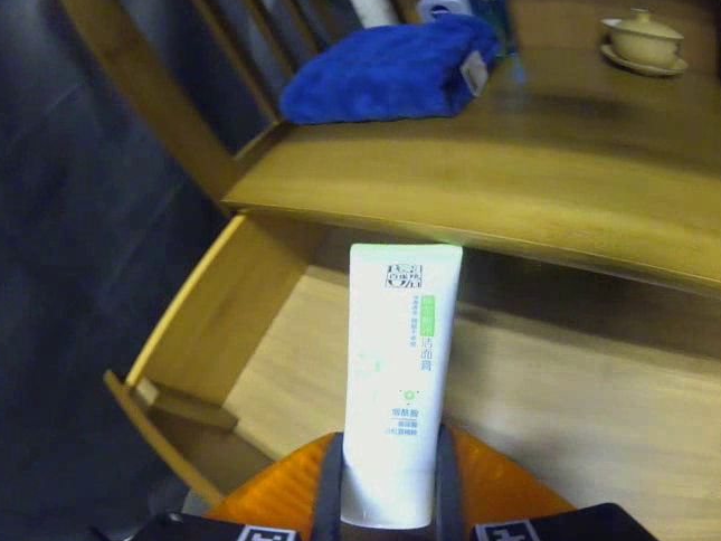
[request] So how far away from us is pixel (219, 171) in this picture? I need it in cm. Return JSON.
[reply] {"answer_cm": 29.0}
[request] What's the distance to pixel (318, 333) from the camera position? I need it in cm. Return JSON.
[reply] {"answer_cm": 32.5}
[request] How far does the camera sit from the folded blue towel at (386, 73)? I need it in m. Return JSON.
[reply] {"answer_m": 0.252}
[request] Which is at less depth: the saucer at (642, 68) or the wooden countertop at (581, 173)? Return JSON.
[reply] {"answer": "wooden countertop"}
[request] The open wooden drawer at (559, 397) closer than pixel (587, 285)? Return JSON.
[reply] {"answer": true}
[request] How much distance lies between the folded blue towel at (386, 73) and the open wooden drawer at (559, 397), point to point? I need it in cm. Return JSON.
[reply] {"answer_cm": 30.6}
